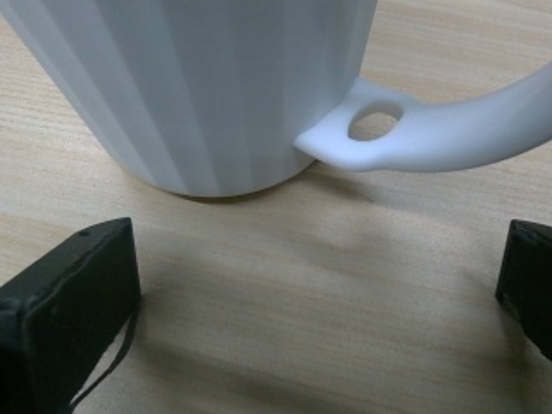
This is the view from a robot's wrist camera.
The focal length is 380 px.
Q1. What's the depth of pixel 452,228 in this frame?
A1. 10.7 cm

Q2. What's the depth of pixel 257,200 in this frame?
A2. 11.2 cm

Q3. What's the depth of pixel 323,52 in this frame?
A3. 7.3 cm

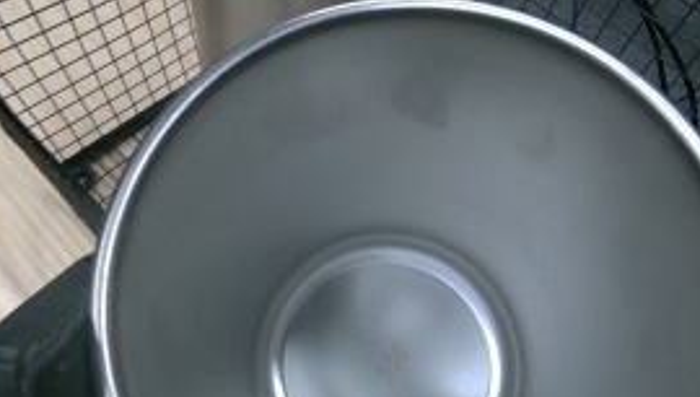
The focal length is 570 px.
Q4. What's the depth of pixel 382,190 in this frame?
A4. 10.7 cm

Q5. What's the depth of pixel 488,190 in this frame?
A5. 9.9 cm

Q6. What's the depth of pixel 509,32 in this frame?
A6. 8.3 cm

